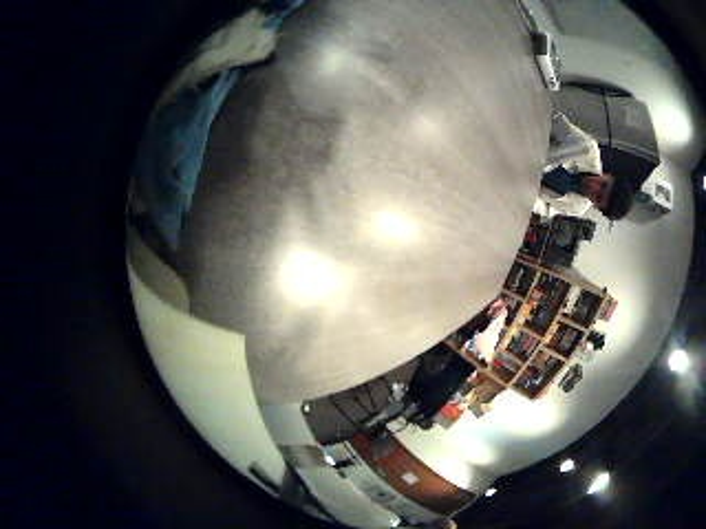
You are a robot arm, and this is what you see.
Prompt: Estimate depth: the spot at (307,162). Give it in centimetres. Just the number.
Response: 7.5

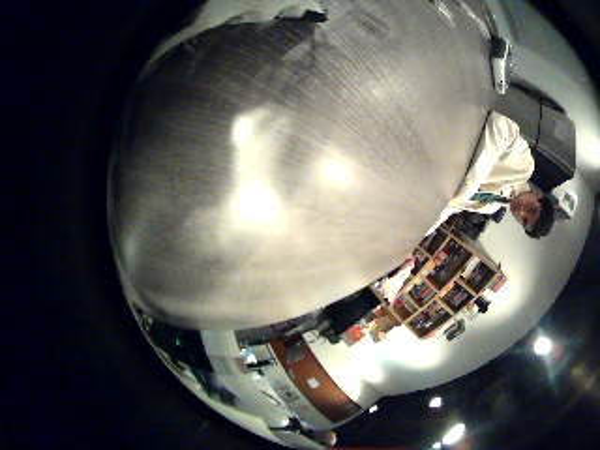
Prompt: Estimate depth: the spot at (383,259). Give it in centimetres. Just the number.
Response: 28.4

